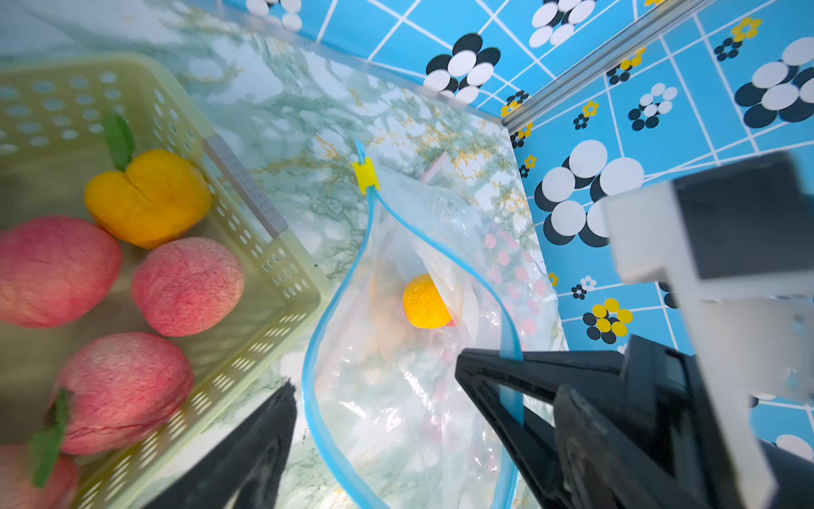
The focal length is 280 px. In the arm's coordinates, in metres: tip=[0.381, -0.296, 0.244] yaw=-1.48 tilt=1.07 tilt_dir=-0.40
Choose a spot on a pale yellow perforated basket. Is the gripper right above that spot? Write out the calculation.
Pale yellow perforated basket: at (264, 246)
Going straight down, the gripper lands at: (253, 384)
Offset right in the image: about -0.026 m, after correcting for the viewing angle (in raw pixels, the point is right of the landing spot)
Offset up in the image: about 0.100 m
Image right, in the arm's axes = (cos(yaw), sin(yaw)) = (cos(-1.48), sin(-1.48)) = (0.091, -0.996)
Image up, in the arm's axes = (-sin(yaw), cos(yaw)) = (0.996, 0.091)
Move = offset right * image right + offset up * image up = -0.026 * (0.091, -0.996) + 0.100 * (0.996, 0.091) = (0.097, 0.035) m
New position = tip + move = (0.381, -0.296) + (0.097, 0.035) = (0.478, -0.261) m
Distance to move = sqrt(0.097^2 + 0.035^2) = 0.103 m
Lined up (within 0.02 m)? 0.103 >= 0.02, so no
